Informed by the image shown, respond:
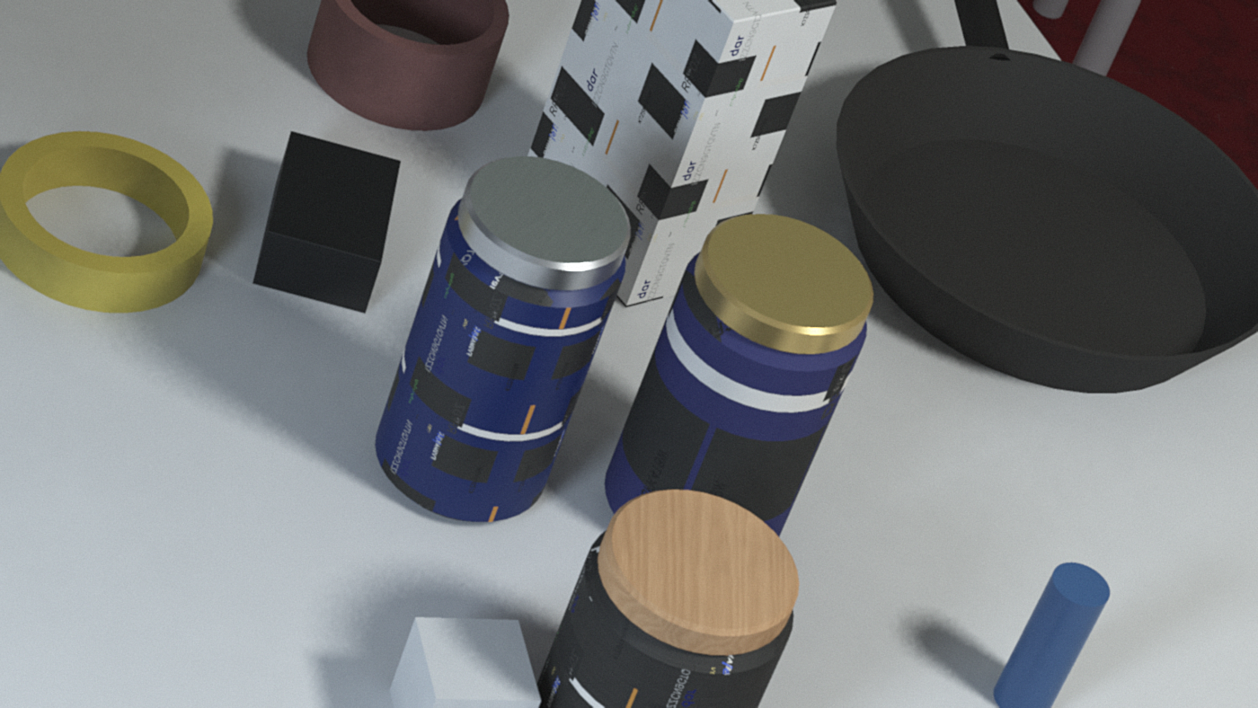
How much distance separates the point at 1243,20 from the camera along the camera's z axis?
132.76 inches

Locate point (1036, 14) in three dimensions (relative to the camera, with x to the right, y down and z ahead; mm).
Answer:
(366, -304, 3278)

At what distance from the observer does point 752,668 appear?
1.445 m

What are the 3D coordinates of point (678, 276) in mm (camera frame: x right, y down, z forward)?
(24, -37, 1747)

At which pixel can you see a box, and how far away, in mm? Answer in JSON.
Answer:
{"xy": [677, 115], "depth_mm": 1676}

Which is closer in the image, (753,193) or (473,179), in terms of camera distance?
(473,179)

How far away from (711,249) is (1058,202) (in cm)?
40.1

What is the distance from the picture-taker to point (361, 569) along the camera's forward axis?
5.111ft

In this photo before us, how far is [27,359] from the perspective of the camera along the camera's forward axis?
1595 millimetres

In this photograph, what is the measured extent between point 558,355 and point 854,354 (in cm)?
12.7

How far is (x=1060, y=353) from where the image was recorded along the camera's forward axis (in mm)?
1748

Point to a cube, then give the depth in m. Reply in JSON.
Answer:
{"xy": [465, 666], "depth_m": 1.469}

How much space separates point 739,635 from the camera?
143.0 cm

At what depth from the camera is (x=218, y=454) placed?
1.585 metres

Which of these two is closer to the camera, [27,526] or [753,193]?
[27,526]

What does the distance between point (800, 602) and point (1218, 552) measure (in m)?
0.231

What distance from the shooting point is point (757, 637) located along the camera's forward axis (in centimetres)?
143.7

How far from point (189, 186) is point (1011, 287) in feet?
1.398

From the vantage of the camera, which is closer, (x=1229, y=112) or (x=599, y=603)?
(x=599, y=603)
